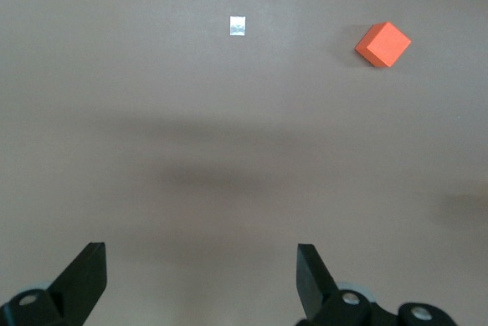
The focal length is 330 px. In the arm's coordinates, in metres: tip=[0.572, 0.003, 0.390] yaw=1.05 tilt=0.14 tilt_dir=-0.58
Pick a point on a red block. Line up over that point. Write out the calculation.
Red block: pixel (384, 43)
Spot straight below the gripper: (218, 113)
Gap right in the picture ≈ 0.251 m
Gap up in the picture ≈ 0.111 m
Picture right, in the arm's axes = (cos(yaw), sin(yaw)) = (cos(1.05), sin(1.05)) = (0.498, 0.867)
Picture up, in the arm's axes = (-sin(yaw), cos(yaw)) = (-0.867, 0.498)
Move = gap right · picture right + gap up · picture up = 0.251 · (0.498, 0.867) + 0.111 · (-0.867, 0.498) = (0.029, 0.273) m
New position = tip + move = (0.572, 0.003) + (0.029, 0.273) = (0.601, 0.276) m
Distance to move = √(0.029² + 0.273²) = 0.275 m
Lined up before moving (within 0.02 m)? 0.275 ≥ 0.02, so no
